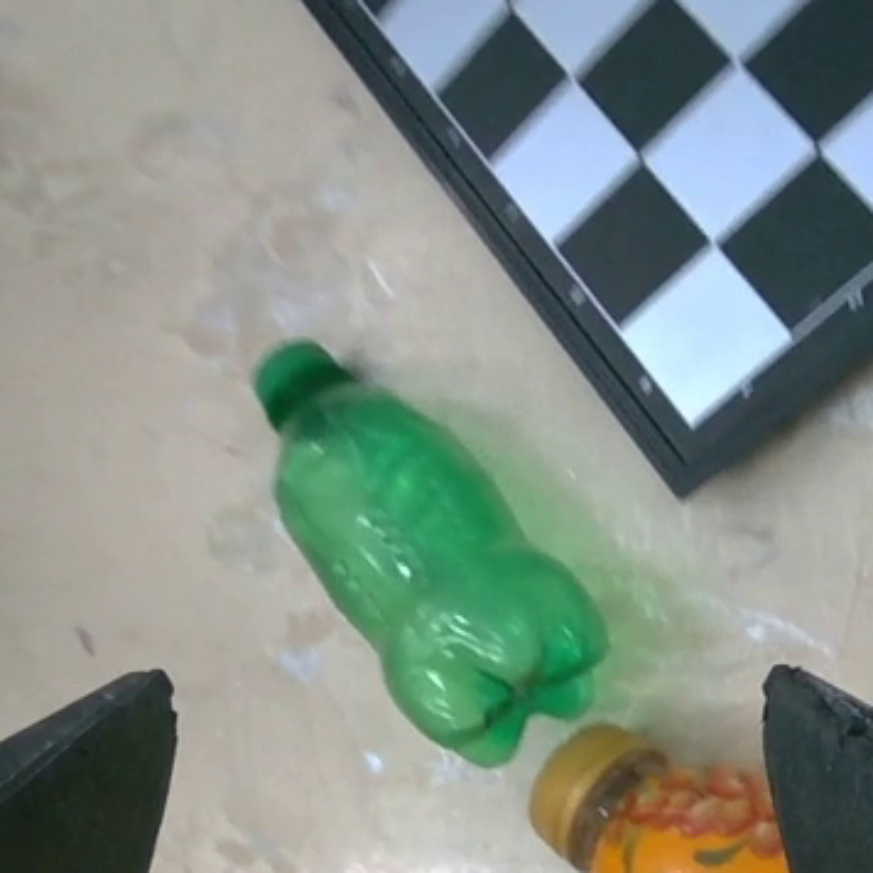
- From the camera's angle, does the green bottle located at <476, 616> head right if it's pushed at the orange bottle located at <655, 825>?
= yes
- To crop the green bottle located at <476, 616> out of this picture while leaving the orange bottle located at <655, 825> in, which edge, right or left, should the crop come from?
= left
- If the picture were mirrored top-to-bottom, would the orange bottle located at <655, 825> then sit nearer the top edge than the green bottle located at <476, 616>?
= yes
